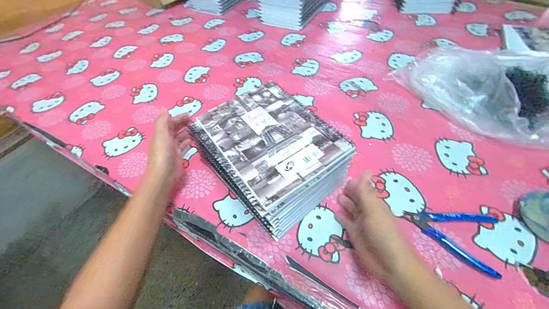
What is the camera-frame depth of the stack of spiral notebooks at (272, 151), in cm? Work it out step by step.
Edges: (228, 100), (320, 203)
True size across the line of sight ≈ 21.8 cm
Size in the image = √((320 - 228)² + (203 - 100)²) = 138 px
Focal length ≈ 230 px
Depth = focal length · true size / size in the image = 230 · 21.8 / 138 = 36.3 cm
